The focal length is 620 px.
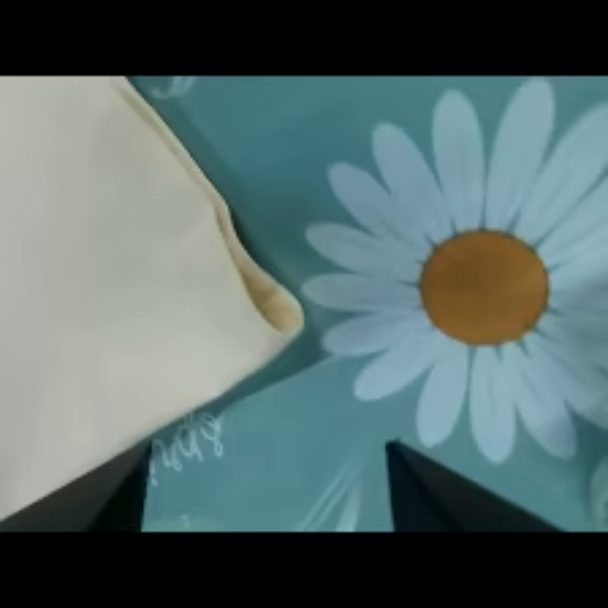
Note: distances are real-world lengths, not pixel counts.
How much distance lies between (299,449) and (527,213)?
12.9 cm

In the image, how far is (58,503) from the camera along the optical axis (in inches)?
5.69

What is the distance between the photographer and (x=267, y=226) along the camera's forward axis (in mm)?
239

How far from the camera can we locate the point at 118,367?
29.8 centimetres

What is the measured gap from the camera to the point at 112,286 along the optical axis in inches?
11.10

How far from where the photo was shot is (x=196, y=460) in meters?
0.30

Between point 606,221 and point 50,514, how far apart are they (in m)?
0.17

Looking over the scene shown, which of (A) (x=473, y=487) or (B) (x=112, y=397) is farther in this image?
(B) (x=112, y=397)

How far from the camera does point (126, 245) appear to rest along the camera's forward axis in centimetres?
26.9

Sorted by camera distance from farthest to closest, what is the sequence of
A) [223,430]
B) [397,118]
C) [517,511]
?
1. [223,430]
2. [397,118]
3. [517,511]

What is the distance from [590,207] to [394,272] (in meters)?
0.06

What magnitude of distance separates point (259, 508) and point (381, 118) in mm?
177

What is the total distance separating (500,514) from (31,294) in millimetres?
245

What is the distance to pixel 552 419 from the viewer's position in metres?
0.21

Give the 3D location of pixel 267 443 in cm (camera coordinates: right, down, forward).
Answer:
(0.1, 4.6, 27.1)

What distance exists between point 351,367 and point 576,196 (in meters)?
0.10

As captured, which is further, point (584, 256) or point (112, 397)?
point (112, 397)

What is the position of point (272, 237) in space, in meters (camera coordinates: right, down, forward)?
(0.003, -0.039, 0.239)

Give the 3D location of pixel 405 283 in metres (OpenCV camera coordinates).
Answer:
(0.050, -0.019, 0.219)

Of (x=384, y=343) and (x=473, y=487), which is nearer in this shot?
(x=473, y=487)

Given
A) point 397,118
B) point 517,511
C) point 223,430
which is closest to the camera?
point 517,511

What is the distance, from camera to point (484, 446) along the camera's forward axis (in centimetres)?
22.3

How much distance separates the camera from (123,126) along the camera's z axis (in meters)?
0.25
